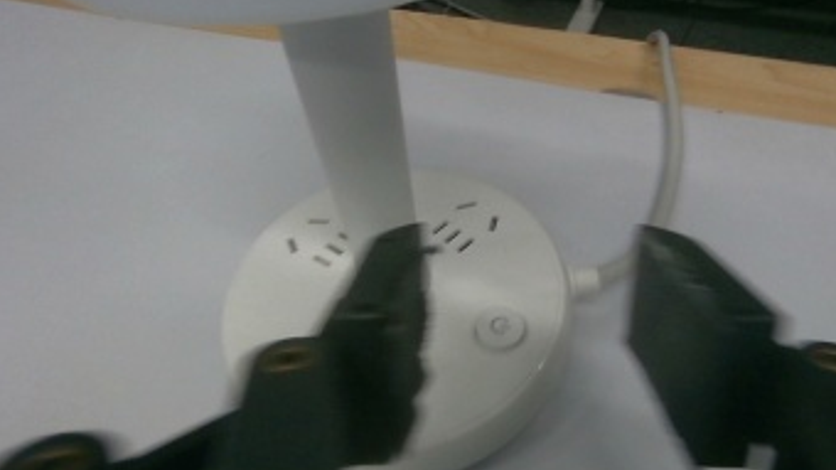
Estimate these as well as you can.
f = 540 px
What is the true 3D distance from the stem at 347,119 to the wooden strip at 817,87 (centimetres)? That's roughly 33.0 centimetres.
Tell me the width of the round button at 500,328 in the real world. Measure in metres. Around 0.016 metres across.
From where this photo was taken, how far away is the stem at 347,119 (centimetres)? Depth: 12.1 centimetres.
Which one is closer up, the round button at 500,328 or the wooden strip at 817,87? Pretty sure it's the round button.
